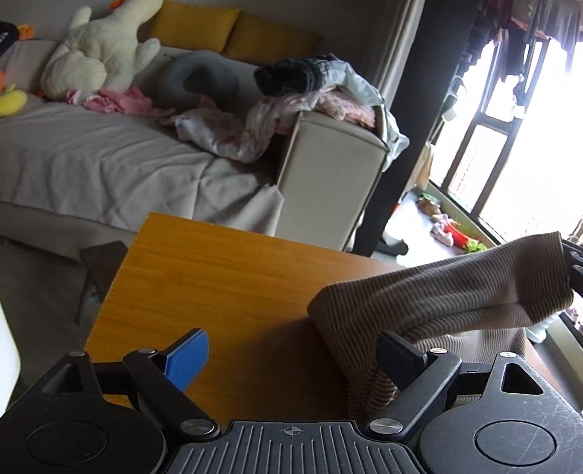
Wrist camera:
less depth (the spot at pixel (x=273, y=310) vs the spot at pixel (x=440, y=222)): The spot at pixel (x=273, y=310)
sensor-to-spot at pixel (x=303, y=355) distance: 26.5 cm
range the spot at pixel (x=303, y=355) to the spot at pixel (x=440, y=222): 279.9 cm
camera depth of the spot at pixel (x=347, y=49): 136.6 cm
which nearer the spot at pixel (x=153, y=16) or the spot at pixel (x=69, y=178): The spot at pixel (x=69, y=178)
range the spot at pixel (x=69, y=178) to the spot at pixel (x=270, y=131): 56.9 cm
